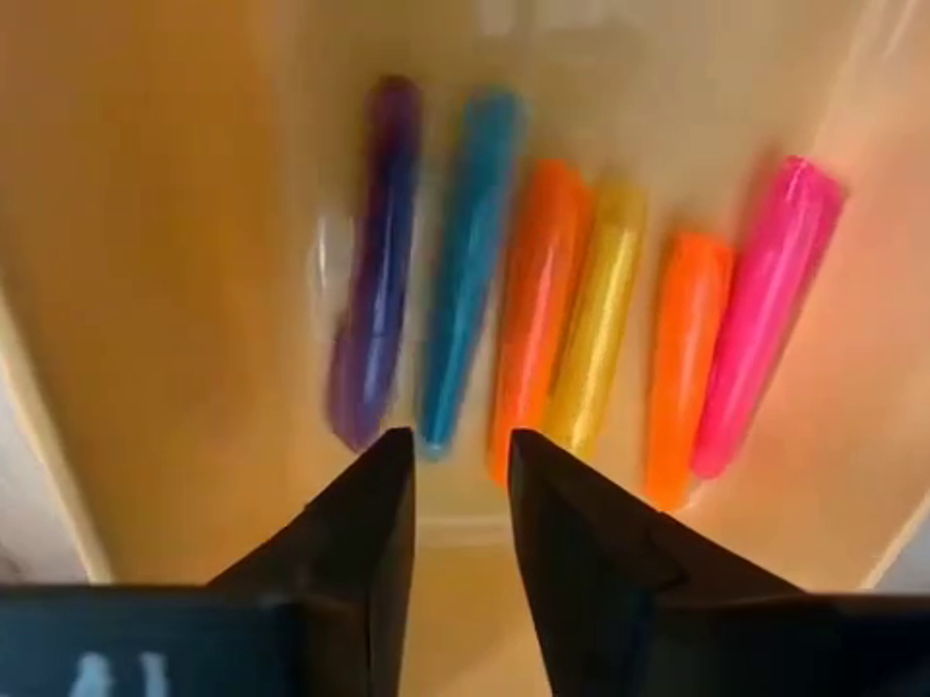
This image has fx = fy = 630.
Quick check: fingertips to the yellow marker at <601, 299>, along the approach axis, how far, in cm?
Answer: About 3.7cm.
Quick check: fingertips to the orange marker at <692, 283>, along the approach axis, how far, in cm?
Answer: About 3.8cm.
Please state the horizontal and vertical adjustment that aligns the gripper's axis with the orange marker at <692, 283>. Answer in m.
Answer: Move 0.051m right and 0.023m up.
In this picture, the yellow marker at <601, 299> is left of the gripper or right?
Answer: Right, no doubt.
